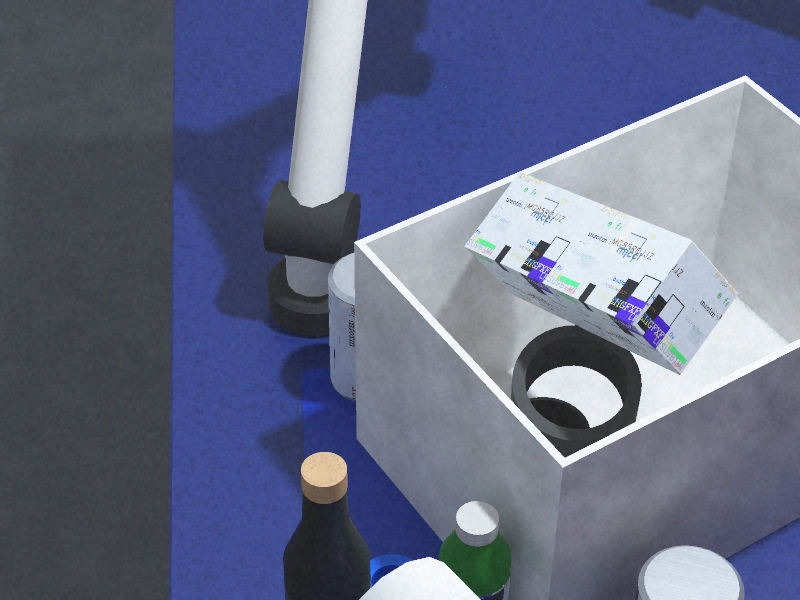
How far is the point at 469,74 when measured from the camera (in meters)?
1.873

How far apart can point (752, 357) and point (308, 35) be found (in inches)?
18.51

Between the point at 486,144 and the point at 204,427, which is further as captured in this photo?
the point at 486,144

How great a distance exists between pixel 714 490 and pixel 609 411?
20.0 cm

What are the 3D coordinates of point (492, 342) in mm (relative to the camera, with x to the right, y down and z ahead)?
(77, 35, 1531)

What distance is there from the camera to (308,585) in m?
1.235

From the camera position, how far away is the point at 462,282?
1457 mm

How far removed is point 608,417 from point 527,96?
44.0 cm

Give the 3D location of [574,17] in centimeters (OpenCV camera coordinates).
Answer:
(18.5, -30.0, 194.5)

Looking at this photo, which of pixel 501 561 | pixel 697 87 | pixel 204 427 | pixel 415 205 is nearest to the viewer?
pixel 501 561

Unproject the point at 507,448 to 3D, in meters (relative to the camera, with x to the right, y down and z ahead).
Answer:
(0.074, 0.103, 1.270)

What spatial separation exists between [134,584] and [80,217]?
0.713m

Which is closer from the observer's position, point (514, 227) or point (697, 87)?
point (514, 227)

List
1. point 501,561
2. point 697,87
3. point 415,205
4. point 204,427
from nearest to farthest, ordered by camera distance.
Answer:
point 501,561 → point 204,427 → point 415,205 → point 697,87

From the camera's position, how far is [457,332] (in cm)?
149.5

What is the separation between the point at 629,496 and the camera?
1282mm

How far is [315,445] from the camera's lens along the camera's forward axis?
4.956 feet

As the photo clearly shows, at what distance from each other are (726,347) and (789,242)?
0.112 m

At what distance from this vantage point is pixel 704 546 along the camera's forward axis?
1397 millimetres

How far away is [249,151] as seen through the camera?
1782 millimetres

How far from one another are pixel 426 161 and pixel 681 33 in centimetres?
34.3

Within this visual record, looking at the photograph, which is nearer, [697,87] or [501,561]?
[501,561]

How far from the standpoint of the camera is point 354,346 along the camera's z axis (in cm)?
149.3
